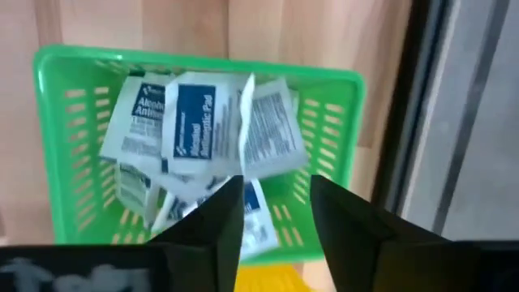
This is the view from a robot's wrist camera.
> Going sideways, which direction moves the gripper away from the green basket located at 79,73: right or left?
right
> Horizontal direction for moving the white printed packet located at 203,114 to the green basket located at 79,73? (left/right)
left
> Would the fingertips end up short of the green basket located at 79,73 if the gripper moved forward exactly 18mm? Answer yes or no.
yes
